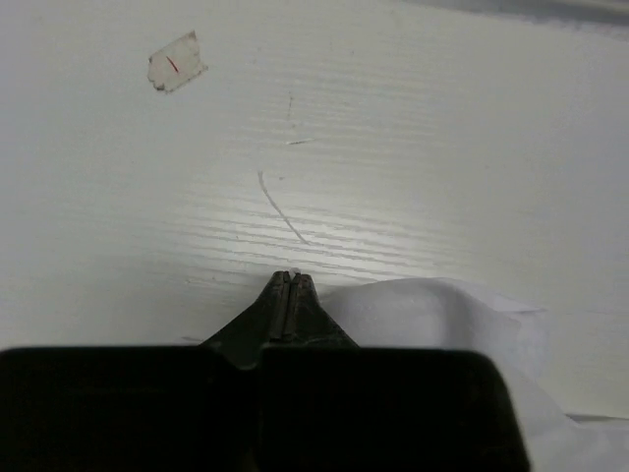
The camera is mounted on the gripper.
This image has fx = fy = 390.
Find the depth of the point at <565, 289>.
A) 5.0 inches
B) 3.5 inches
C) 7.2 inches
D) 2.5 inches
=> C)
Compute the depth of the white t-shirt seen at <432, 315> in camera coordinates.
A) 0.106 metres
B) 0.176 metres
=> B)
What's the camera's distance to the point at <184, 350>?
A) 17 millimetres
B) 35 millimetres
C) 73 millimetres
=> B)
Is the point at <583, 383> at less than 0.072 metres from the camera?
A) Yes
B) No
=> B)
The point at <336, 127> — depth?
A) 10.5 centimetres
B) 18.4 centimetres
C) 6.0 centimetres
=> B)
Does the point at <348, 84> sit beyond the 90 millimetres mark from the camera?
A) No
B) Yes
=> B)
